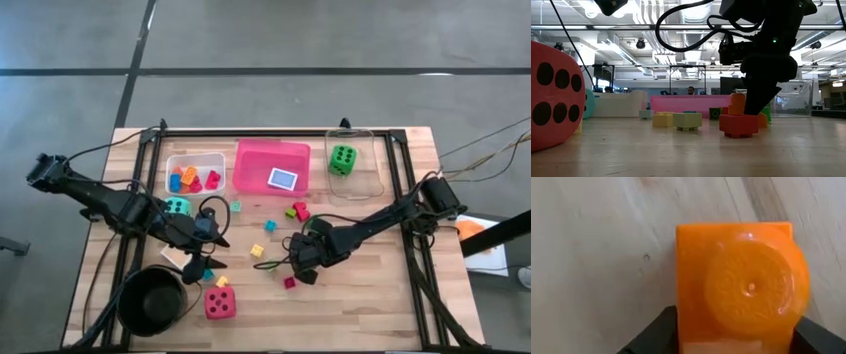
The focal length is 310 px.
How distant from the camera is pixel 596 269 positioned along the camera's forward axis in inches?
4.49

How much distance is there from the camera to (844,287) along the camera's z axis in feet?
0.397

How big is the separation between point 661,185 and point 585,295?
0.049 meters

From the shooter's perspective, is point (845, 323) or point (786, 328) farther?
point (845, 323)

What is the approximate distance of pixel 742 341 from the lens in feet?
0.242

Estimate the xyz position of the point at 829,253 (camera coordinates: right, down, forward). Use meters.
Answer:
(0.056, -0.005, 0.121)

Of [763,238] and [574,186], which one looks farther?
[574,186]

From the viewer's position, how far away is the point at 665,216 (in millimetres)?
116

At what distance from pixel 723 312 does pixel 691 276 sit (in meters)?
0.012

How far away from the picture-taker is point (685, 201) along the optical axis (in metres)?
0.117

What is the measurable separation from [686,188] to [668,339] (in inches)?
2.40

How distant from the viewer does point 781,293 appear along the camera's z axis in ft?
0.217

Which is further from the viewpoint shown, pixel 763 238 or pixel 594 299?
pixel 594 299

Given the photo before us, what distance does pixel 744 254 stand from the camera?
6.6cm

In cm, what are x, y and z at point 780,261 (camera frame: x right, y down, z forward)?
(2.0, -0.1, 6.6)

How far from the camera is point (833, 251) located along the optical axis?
0.121 metres

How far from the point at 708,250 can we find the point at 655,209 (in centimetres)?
5.1

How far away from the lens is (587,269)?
114mm

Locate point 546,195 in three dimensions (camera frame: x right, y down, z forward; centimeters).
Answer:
(-5.0, -2.5, 11.3)

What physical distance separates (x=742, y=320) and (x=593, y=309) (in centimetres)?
6.7
